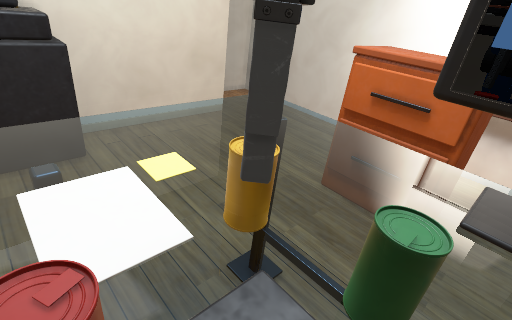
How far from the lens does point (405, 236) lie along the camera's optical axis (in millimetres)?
256

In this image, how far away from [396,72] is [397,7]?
1372mm

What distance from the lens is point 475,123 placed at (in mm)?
1262

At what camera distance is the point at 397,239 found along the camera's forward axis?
0.251 m

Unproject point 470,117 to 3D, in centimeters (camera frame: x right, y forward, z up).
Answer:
(94.3, 126.3, 18.7)

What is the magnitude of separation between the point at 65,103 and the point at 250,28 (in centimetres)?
257.2

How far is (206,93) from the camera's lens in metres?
2.847

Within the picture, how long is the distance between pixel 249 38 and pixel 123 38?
1924 millimetres

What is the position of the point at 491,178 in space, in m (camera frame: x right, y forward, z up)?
(1.813, 2.212, -0.142)

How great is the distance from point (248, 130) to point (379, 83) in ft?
4.869

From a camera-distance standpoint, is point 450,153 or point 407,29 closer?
point 450,153

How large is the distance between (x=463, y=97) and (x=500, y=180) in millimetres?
2260

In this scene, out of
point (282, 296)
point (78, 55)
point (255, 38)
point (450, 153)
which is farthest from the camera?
point (78, 55)

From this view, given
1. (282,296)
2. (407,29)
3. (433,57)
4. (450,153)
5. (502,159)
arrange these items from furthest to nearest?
(407,29) > (502,159) > (433,57) > (450,153) > (282,296)

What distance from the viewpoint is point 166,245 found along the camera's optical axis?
365 millimetres

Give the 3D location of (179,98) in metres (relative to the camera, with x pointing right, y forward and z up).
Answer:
(-0.709, 2.664, 0.570)

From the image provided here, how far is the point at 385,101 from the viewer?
4.884 feet

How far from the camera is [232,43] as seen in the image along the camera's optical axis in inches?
139.91

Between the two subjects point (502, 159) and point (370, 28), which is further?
point (370, 28)

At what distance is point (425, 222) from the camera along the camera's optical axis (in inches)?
11.06

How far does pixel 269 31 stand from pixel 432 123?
1443 millimetres

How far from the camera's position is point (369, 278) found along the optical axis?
27.8 centimetres
